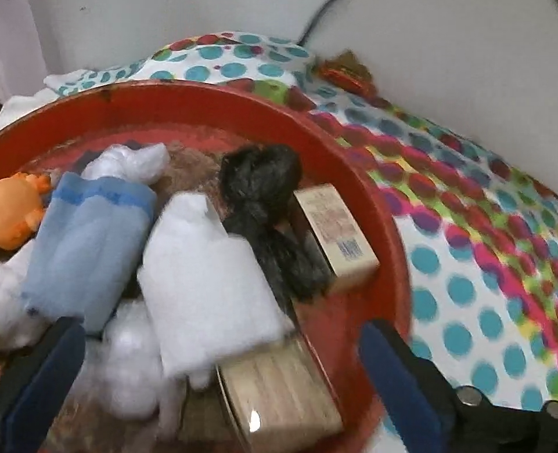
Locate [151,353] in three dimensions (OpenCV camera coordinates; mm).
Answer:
(-54, 56, 140)

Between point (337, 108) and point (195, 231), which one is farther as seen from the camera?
point (337, 108)

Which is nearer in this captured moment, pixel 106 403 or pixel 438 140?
pixel 106 403

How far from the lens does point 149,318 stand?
0.154m

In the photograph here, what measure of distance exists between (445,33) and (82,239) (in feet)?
1.158

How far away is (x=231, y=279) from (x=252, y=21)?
0.366 meters

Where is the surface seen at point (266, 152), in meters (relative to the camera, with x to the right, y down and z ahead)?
(-0.008, -0.047, 0.226)

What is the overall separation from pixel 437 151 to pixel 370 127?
0.071m

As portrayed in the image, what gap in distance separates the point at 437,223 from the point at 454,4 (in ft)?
0.679

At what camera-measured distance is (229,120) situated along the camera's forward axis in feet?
0.929

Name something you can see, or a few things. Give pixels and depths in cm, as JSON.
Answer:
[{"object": "black bag", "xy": [262, 188], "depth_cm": 22.0}, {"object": "white towel roll", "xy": [207, 286], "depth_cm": 13.7}, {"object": "dotted cloth", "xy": [514, 269], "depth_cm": 24.8}, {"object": "round red tray", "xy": [375, 199], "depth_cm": 21.6}]

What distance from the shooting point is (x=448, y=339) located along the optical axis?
0.678ft

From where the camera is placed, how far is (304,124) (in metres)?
0.252

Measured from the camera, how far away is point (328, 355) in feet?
0.627

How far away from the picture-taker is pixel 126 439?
0.146m

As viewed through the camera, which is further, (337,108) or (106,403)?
(337,108)

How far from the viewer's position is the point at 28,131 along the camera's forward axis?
0.772ft

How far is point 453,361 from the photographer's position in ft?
0.649
